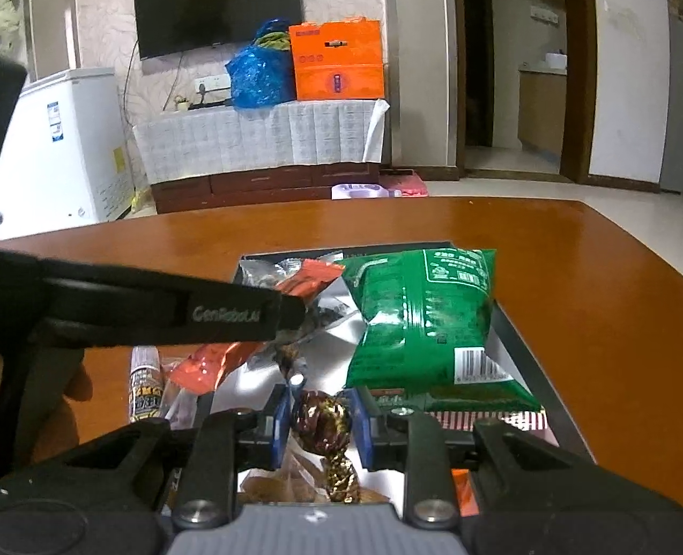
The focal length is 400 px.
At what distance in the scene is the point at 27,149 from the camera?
1.427 meters

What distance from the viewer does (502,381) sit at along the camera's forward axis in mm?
171

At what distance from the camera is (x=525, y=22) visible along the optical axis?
9.170 ft

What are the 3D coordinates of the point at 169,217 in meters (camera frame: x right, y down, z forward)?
(-0.258, -0.093, 0.555)

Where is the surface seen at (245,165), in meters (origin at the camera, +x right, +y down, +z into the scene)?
(-0.463, -0.553, 1.854)

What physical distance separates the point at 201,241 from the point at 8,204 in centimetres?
194.7

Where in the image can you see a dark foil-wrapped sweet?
[324, 424]

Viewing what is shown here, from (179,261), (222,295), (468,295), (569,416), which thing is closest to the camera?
(222,295)

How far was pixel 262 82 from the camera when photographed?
65.08 inches

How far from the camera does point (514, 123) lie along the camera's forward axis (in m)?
3.275

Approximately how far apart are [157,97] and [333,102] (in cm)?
109.9

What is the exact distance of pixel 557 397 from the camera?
0.546ft

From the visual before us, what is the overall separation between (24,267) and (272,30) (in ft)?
6.865

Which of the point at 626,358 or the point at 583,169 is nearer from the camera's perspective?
the point at 626,358

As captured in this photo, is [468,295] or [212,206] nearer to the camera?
[468,295]

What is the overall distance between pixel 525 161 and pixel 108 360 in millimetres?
3213

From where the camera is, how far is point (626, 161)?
7.373 feet

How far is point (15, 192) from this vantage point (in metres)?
1.517
